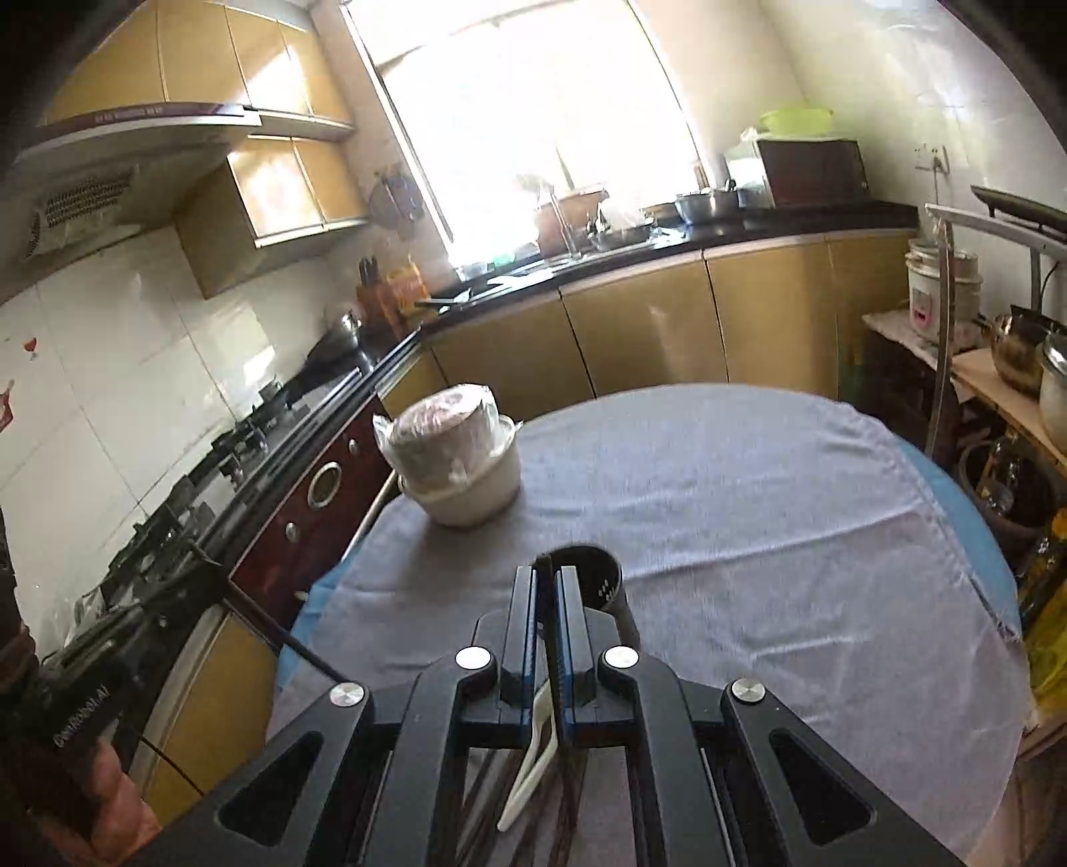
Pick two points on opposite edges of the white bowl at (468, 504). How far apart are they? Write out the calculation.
Real size ≈ 14.5 cm
Opposite edges: (425, 510), (518, 453)
Size in pixels = √((518 − 425)² + (510 − 453)²) = 109 px
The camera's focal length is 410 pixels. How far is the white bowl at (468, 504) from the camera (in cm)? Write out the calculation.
Distance = focal length × real size / size in pixels = 410 × 14.5 / 109 = 54.5 cm
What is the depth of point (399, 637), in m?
0.432
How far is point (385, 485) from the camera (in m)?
0.801
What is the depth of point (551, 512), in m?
0.522
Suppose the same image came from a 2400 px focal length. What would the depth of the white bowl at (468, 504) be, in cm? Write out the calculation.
Distance = focal length × real size / size in pixels = 2400 × 14.5 / 109 = 319.3 cm
